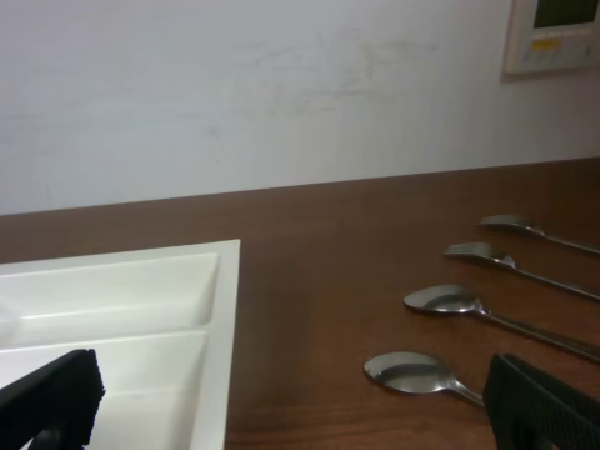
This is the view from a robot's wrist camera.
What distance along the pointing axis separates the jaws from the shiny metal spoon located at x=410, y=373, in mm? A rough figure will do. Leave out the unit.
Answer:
161
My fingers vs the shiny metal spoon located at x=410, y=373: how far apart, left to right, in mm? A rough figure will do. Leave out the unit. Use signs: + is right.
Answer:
+91
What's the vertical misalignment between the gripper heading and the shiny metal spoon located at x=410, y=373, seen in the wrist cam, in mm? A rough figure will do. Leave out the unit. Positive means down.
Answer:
+159
